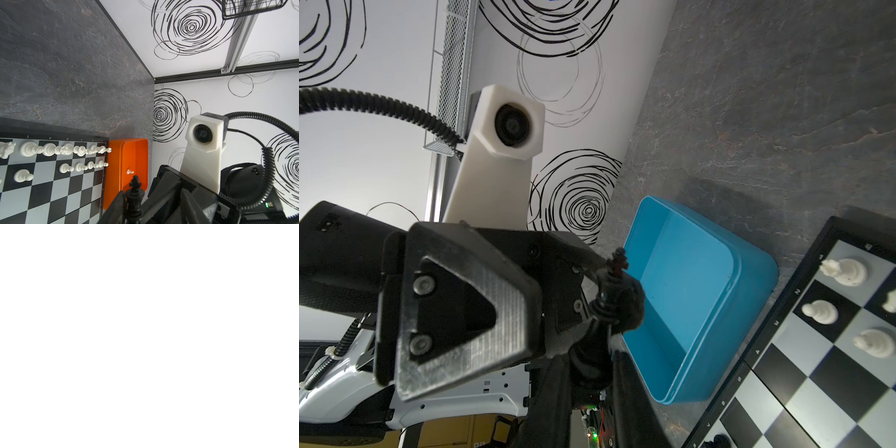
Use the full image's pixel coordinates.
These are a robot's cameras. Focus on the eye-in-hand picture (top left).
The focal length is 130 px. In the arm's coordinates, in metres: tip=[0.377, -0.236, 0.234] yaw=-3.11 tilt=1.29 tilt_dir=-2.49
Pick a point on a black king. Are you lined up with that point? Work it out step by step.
Black king: at (135, 194)
Going straight down, the gripper lands at: (2, 175)
Error right in the image ≈ -0.015 m (as if seen from straight overhead; perspective puts the point's pixel right of the landing spot)
Error up in the image ≈ 0.005 m (as if seen from straight overhead; perspective puts the point's pixel below the landing spot)
Image right, in the arm's axes = (cos(yaw), sin(yaw)) = (cos(-3.11), sin(-3.11)) = (-1.000, -0.032)
Image up, in the arm's axes = (-sin(yaw), cos(yaw)) = (0.032, -1.000)
Move = error right · image right + error up · image up = -0.015 · (-1.000, -0.032) + 0.005 · (0.032, -1.000) = (0.015, -0.005) m
New position = tip + move = (0.377, -0.236) + (0.015, -0.005) = (0.392, -0.241) m
Length of the move = √(0.015² + (-0.005)²) = 0.016 m
Lined up (within 0.02 m)? 0.016 < 0.02, so yes
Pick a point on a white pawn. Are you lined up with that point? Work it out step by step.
White pawn: at (129, 171)
Going straight down, the gripper lands at: (2, 175)
Error right in the image ≈ 0.353 m
Error up in the image ≈ -0.072 m (as if seen from straight overhead; perspective puts the point's pixel above the landing spot)
Image right, in the arm's axes = (cos(yaw), sin(yaw)) = (cos(-3.11), sin(-3.11)) = (-1.000, -0.032)
Image up, in the arm's axes = (-sin(yaw), cos(yaw)) = (0.032, -1.000)
Move = error right · image right + error up · image up = 0.353 · (-1.000, -0.032) + (-0.072) · (0.032, -1.000) = (-0.355, 0.061) m
New position = tip + move = (0.377, -0.236) + (-0.355, 0.061) = (0.022, -0.175) m
Length of the move = √((-0.355)² + 0.061²) = 0.360 m
Lined up (within 0.02 m)? 0.360 ≥ 0.02, so no
